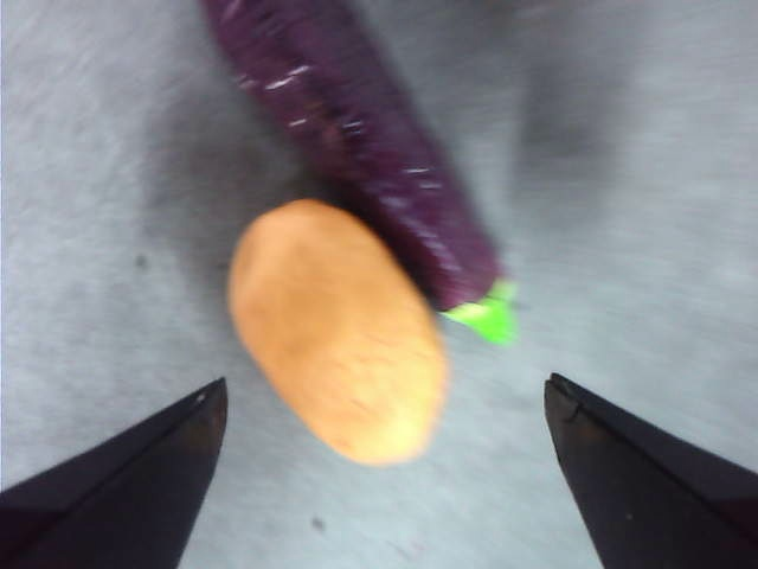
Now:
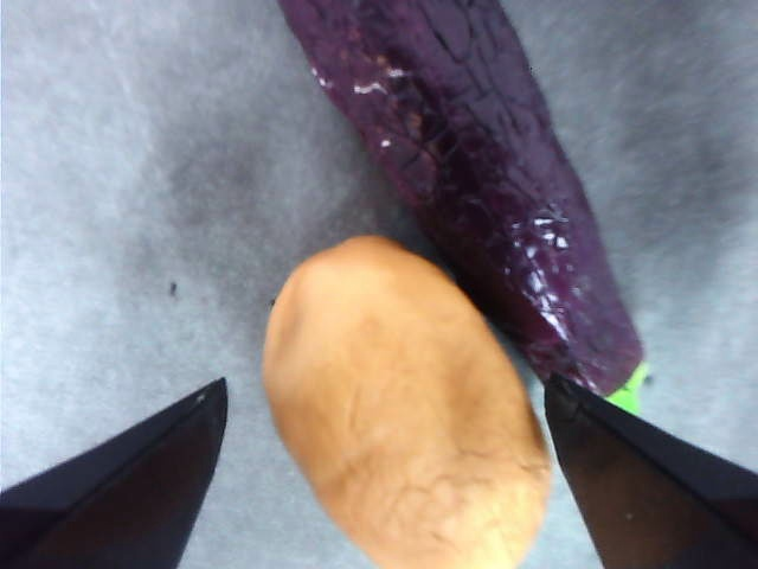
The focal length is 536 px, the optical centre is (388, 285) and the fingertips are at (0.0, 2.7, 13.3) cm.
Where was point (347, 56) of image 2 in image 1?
[265, 61]
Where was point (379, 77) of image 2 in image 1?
[288, 74]
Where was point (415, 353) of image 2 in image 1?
[335, 272]
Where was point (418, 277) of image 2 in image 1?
[337, 221]
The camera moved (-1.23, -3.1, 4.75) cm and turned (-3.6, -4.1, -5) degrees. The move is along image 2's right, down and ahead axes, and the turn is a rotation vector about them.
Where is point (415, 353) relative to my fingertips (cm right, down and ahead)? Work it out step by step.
Same point in image 1: (335, 272)
Lens distortion: small
With the camera's turn undone = (335, 272) rotated by (3.6, 4.1, 5) degrees = (376, 235)
Parallax in y = 235 − 353 = -118 px
Pixels from centre = 235 − 285 = -50 px
Depth = (focal length × move down − pixels from centre × move ahead) ÷ parallax = (536 × (-3.1) − (-50) × 4.75) ÷ (-118) = (-1661.6 − (-237.5)) ÷ (-118) = -1424.1 ÷ (-118) = 12.1 cm
Right of the camera = (x − centre x) × depth ÷ focal length = (415 − 388) × 12.1 ÷ 536 = 0.6 cm
Down from the camera = (y − centre y) × depth ÷ focal length = (353 − 285) × 12.1 ÷ 536 = 1.5 cm
From the fingertips = (right, down, depth) − fingertips = (0.6, 1.5, 12.1) − (0.0, 2.7, 13.3) = (0.6, -1.2, -1.2) cm
Between the fingers? maybe
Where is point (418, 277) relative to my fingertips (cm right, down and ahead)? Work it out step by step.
Same point in image 1: (337, 221)
Lens distortion: small
With the camera's turn undone = (337, 221) rotated by (3.6, 4.1, 5) degrees = (382, 184)
Parallax in y = 184 − 277 = -93 px
Pixels from centre = 184 − 285 = -101 px
Depth = (focal length × move down − pixels from centre × move ahead) ÷ parallax = (536 × (-3.1) − (-101) × 4.75) ÷ (-93) = (-1661.6 − (-479.75)) ÷ (-93) = -1181.85 ÷ (-93) = 12.7 cm
Right of the camera = (x − centre x) × depth ÷ focal length = (418 − 388) × 12.7 ÷ 536 = 0.7 cm
Down from the camera = (y − centre y) × depth ÷ focal length = (277 − 285) × 12.7 ÷ 536 = -0.2 cm
From the fingertips = (right, down, depth) − fingertips = (0.7, -0.2, 12.7) − (0.0, 2.7, 13.3) = (0.7, -2.9, -0.6) cm
Between the fingers? no
